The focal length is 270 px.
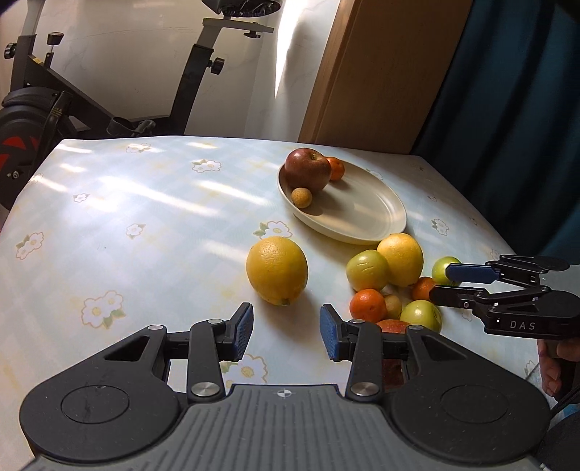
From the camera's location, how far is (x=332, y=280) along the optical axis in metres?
0.294

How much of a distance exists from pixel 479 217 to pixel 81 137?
115.3cm

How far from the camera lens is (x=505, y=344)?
0.274m

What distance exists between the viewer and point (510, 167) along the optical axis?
0.489 meters

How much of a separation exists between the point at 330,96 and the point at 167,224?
0.425 m

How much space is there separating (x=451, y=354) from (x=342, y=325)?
52 millimetres

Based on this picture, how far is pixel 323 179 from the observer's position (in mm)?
358

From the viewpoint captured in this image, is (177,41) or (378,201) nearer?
(378,201)

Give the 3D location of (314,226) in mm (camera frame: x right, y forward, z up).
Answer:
(34, 322, 22)

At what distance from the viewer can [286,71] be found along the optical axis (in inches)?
26.95

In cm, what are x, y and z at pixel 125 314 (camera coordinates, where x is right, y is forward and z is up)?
(-14.3, 20.7, -6.3)

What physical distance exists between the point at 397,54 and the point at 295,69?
0.287 meters

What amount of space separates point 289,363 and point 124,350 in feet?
0.555

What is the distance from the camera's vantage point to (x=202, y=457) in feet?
0.120

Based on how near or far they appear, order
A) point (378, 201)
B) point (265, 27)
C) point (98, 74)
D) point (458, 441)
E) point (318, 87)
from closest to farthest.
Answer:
point (458, 441) → point (378, 201) → point (318, 87) → point (265, 27) → point (98, 74)

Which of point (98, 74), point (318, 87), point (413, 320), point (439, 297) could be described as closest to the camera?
point (439, 297)

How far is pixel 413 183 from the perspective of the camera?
0.530 metres

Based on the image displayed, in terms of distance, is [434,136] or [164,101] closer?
[434,136]

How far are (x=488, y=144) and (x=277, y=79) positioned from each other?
650 millimetres

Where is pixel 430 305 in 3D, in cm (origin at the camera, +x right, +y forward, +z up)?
(14.6, 24.1, -6.2)

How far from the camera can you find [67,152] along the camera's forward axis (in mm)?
352

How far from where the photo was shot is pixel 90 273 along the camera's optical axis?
0.222 metres

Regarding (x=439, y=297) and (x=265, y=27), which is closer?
(x=439, y=297)
